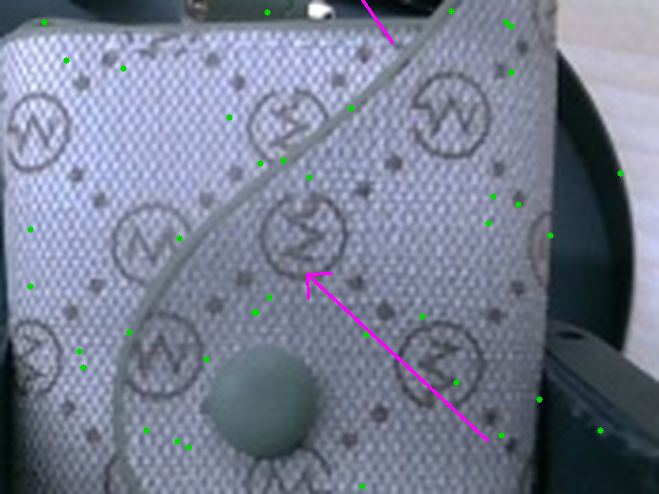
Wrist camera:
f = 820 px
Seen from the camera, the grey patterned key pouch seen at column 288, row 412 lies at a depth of 7.7 centimetres.
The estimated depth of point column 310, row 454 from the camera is 7.9 centimetres.
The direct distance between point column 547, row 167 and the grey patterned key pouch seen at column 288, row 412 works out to 3.5 centimetres.
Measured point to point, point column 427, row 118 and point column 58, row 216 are 3.7 centimetres apart.
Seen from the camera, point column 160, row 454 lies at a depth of 7.8 centimetres.
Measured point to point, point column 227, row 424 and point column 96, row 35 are 4.0 centimetres apart.
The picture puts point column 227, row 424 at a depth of 7.7 centimetres.
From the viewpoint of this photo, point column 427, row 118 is 8.1 centimetres away.
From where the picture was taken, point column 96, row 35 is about 8.0 centimetres away.
